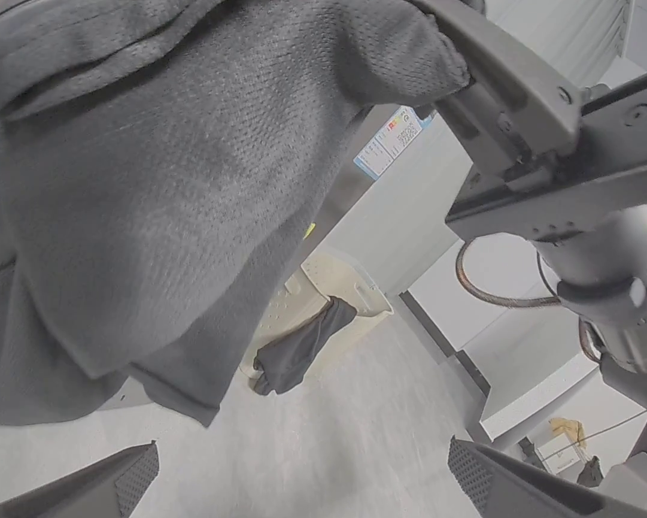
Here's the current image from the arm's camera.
Is the spot at (561, 124) located more distant from the camera compared to the spot at (234, 456)? Reply YES or NO.
Answer:
NO
What is the depth value of the spot at (287, 506)?
Answer:
57.5 cm
Give the depth of the spot at (410, 299) relative to the camera.
Answer:
256.0 cm
How far from the spot at (569, 198) is the spot at (234, 456)?
Answer:
73.7 cm
camera to the spot at (569, 198) distance pls
Answer:
8.8 cm
